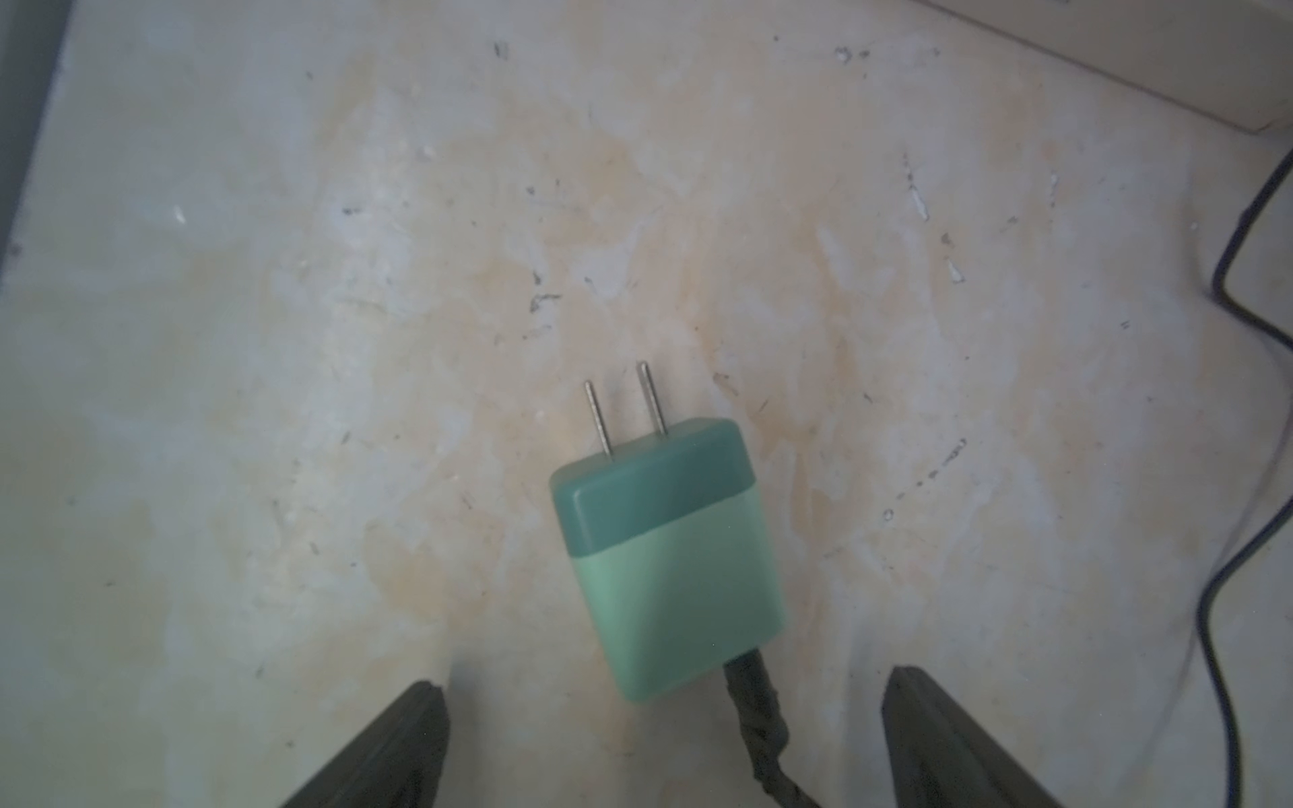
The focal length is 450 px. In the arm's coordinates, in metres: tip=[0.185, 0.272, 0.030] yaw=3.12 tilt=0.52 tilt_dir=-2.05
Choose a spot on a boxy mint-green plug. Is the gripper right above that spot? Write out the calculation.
Boxy mint-green plug: pixel (665, 553)
Where the gripper would land: (641, 648)
Gap right in the image: about -0.003 m
Gap up in the image: about 0.029 m
Image right, in the arm's axes = (cos(yaw), sin(yaw)) = (cos(3.12), sin(3.12)) = (-1.000, 0.022)
Image up, in the arm's axes = (-sin(yaw), cos(yaw)) = (-0.022, -1.000)
Move = gap right * image right + gap up * image up = -0.003 * (-1.000, 0.022) + 0.029 * (-0.022, -1.000) = (0.002, -0.029) m
Target = tip + move = (0.185, 0.272) + (0.002, -0.029) = (0.187, 0.243) m
Distance to move = sqrt(0.002^2 + (-0.029)^2) = 0.029 m
Lined up (within 0.02 m)? 0.029 >= 0.02, so no
